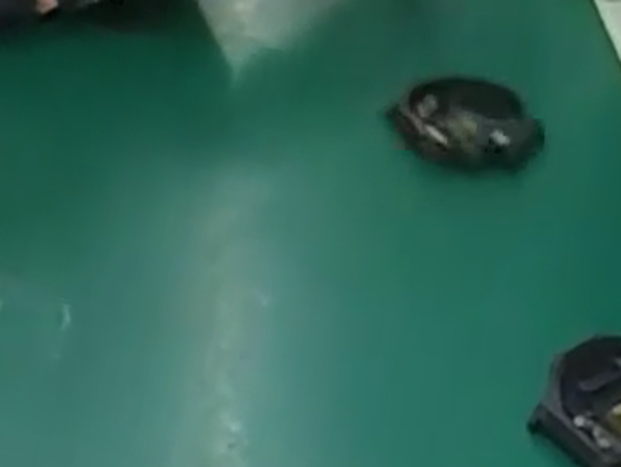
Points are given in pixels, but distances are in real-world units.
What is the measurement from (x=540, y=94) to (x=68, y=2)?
22.6 cm

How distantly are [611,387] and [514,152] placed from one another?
11.8 cm

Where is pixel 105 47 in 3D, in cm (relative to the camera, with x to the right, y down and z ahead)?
(-8.4, -7.6, 49.7)

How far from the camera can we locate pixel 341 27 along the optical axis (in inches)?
23.52

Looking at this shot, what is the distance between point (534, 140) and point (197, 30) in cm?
16.3

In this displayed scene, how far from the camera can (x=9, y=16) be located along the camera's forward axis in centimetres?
48.5

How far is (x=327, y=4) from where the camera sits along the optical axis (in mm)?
593

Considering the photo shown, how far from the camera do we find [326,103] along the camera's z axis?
598 millimetres

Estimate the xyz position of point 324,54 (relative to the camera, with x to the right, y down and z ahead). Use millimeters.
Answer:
(7, -88, 593)

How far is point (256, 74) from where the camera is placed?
60.7cm

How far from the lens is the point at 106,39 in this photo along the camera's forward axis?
500 millimetres

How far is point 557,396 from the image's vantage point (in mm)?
342

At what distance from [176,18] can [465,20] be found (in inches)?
5.97

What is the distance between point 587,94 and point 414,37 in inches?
3.50

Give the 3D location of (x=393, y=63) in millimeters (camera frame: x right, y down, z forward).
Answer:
(42, -86, 612)

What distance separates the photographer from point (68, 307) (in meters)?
0.375

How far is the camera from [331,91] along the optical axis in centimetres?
59.8

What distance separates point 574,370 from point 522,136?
12.1 centimetres
